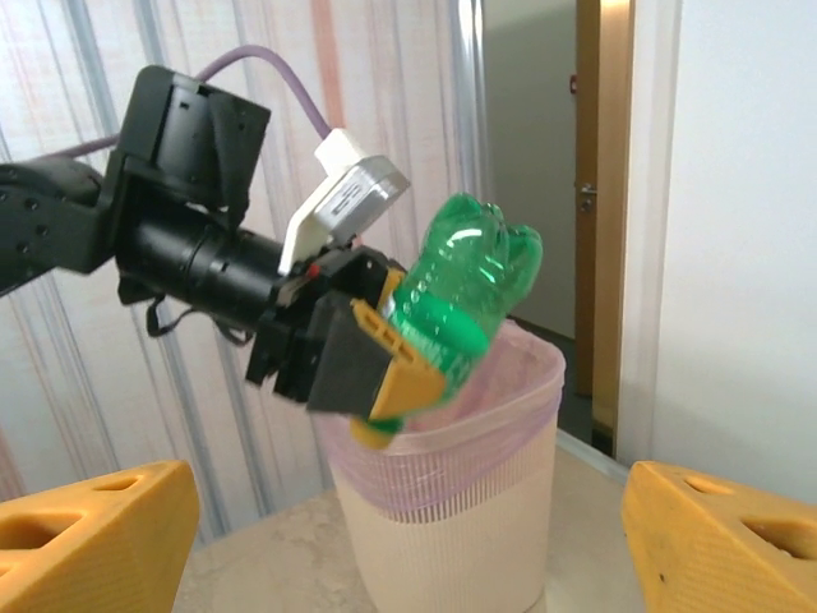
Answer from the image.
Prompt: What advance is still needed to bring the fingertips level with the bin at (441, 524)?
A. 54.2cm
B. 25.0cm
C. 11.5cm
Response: B

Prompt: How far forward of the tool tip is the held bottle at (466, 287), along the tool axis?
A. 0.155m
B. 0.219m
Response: A

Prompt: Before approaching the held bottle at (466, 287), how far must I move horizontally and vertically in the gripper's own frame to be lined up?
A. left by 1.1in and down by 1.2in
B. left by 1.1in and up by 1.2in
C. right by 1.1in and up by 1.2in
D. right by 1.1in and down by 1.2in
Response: D

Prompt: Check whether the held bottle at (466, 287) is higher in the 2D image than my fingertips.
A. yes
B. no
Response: A

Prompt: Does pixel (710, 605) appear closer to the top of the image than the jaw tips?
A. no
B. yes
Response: A

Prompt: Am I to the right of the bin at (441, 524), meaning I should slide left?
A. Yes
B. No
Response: B

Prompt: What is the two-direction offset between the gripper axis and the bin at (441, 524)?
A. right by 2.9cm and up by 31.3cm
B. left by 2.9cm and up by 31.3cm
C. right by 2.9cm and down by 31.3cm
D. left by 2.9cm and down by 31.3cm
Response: C

